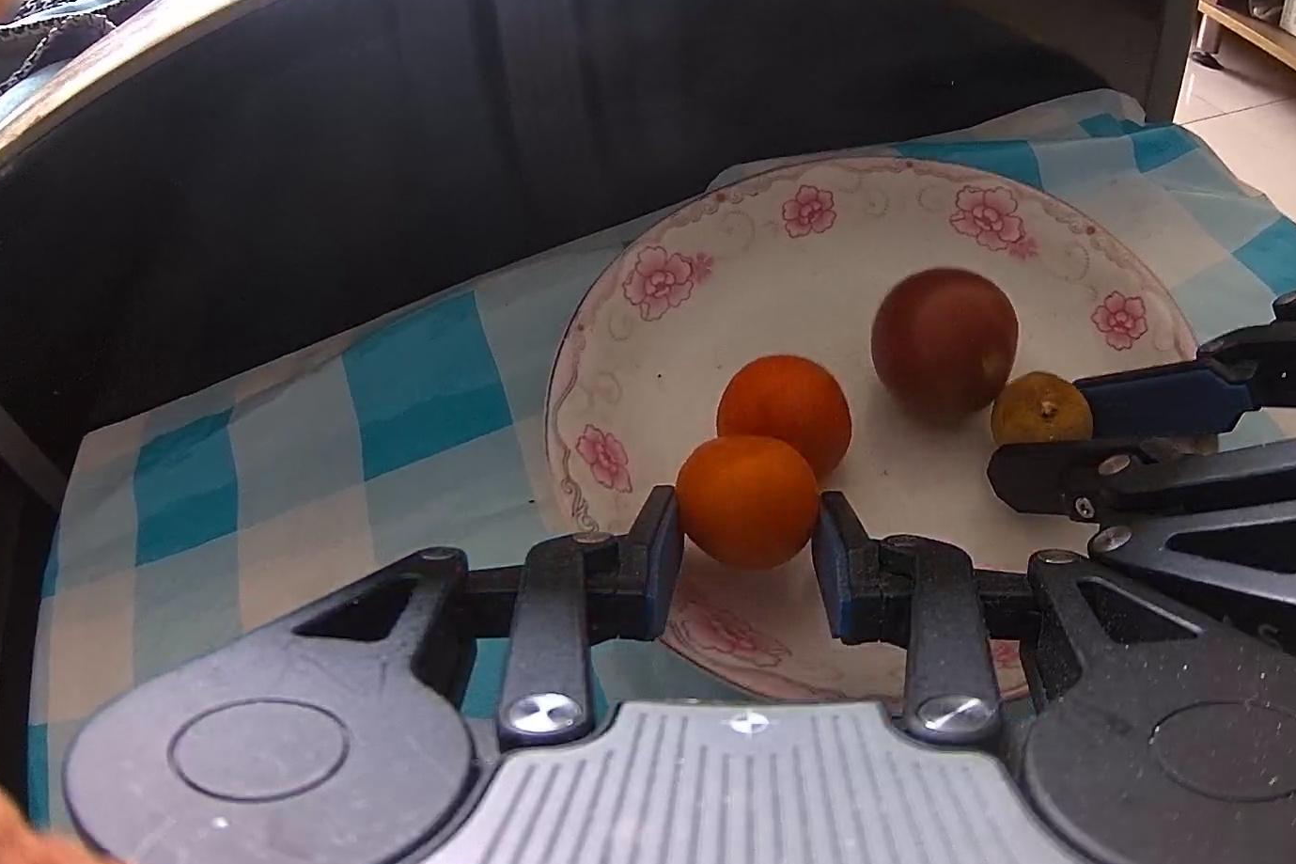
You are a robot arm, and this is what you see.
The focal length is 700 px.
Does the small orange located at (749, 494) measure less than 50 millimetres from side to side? yes
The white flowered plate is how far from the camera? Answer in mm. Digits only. 235
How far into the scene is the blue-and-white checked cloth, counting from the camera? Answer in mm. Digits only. 194
